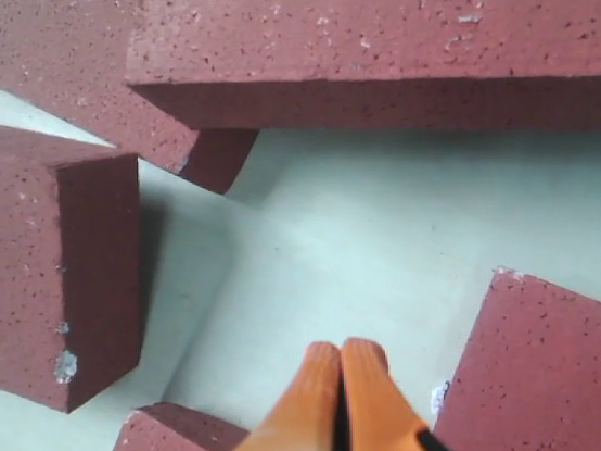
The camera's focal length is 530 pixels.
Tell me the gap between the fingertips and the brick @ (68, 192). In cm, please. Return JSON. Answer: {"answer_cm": 16.6}
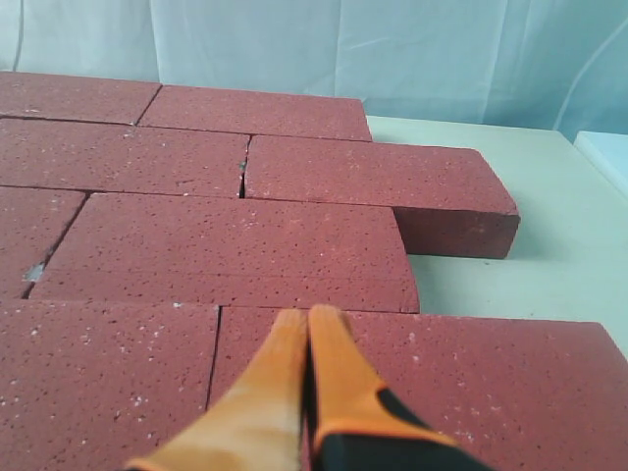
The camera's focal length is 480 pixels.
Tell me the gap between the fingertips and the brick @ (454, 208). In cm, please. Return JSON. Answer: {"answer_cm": 31.1}
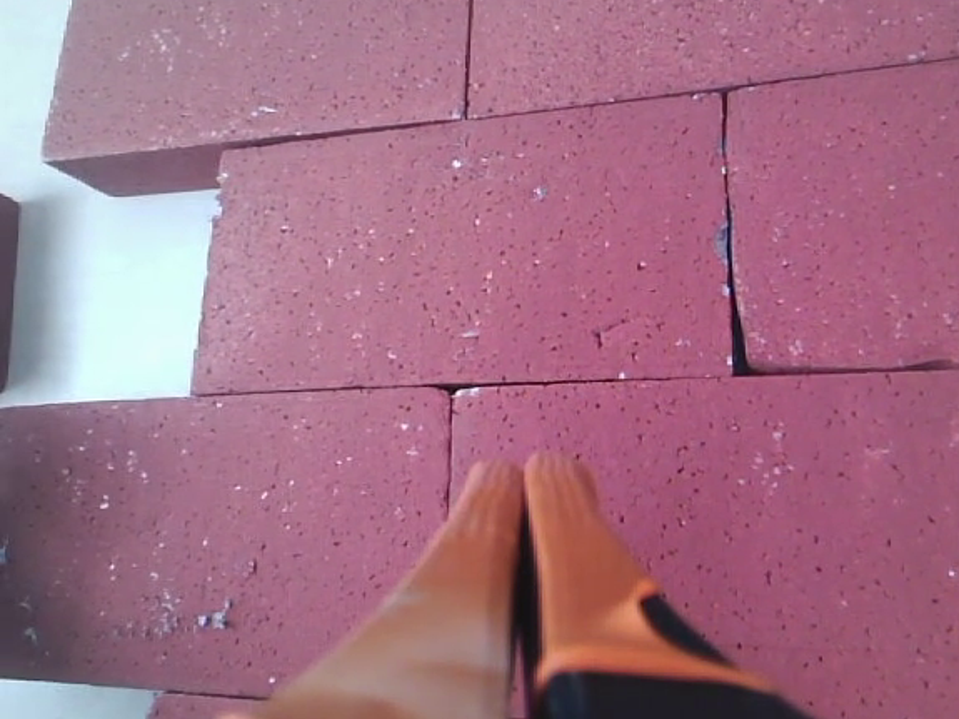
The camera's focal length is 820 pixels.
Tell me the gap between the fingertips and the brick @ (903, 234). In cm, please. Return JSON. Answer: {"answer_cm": 23.3}
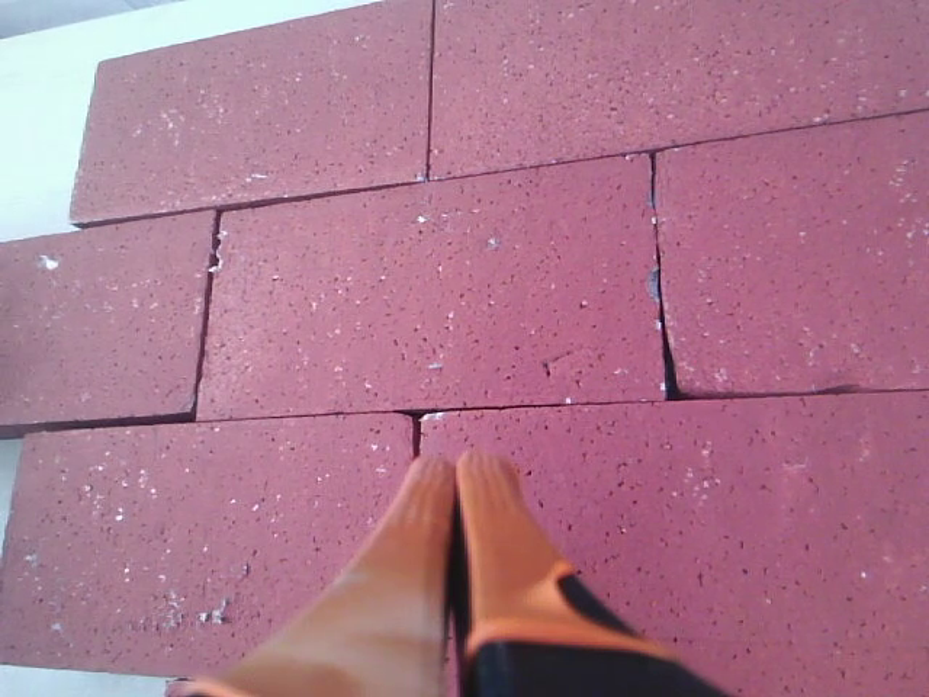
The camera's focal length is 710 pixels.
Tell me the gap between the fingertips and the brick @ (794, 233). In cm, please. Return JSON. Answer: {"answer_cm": 24.4}
